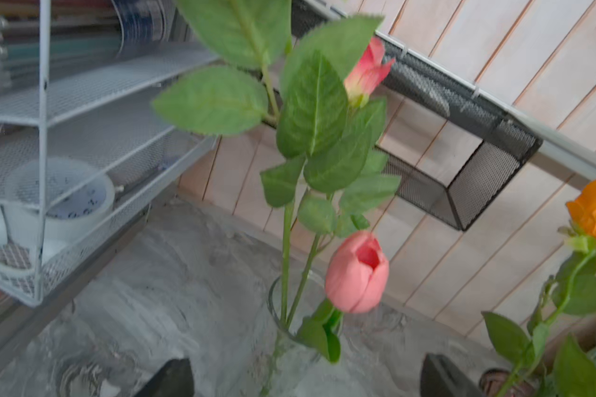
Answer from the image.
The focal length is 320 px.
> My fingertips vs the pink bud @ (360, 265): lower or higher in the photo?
lower
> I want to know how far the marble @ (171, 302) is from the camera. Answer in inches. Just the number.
17.6
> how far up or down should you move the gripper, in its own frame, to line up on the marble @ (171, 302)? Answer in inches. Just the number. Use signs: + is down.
9.8
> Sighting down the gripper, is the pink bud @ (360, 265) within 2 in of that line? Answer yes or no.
yes
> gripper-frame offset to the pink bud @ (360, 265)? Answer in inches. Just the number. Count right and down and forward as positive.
(1.1, 0.9, 2.8)
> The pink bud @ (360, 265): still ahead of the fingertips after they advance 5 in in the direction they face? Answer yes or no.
no
